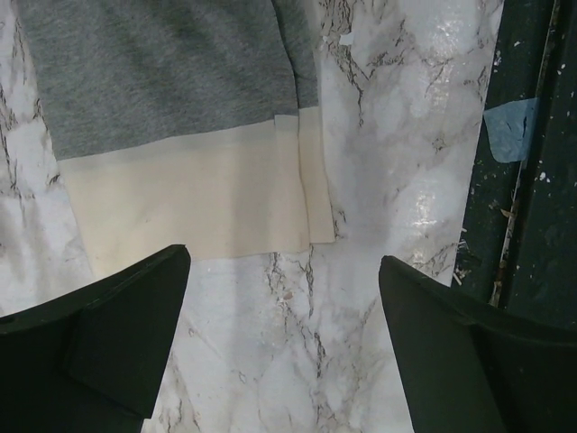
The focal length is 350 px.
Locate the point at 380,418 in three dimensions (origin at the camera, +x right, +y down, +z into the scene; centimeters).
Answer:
(5.6, 12.2, 21.7)

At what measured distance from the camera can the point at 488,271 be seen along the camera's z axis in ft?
0.682

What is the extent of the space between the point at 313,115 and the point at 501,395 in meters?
0.154

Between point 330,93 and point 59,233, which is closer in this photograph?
point 330,93

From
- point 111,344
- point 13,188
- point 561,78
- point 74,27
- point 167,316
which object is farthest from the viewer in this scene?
point 13,188

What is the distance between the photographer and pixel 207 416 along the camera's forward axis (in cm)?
23.4

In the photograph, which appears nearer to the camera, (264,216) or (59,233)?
(264,216)

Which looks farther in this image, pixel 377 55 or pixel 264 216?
pixel 264 216

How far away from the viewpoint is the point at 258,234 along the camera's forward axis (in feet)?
0.675

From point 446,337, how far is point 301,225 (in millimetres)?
119

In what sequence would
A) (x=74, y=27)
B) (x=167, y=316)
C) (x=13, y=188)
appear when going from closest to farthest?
(x=167, y=316), (x=74, y=27), (x=13, y=188)

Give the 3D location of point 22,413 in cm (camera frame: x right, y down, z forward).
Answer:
(-5.0, 3.6, 6.5)

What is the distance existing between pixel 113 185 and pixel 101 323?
0.147 m

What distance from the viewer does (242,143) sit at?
197 millimetres

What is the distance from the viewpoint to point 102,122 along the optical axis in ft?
0.676

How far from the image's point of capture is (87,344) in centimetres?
8.2

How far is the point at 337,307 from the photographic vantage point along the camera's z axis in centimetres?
20.8

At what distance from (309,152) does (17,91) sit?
0.592ft

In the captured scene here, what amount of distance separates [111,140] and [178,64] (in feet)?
0.198

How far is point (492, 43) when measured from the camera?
171mm

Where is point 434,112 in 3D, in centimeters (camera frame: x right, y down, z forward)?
(7.4, -5.6, 18.1)

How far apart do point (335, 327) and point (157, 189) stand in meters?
0.134

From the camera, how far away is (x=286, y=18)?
18.2cm
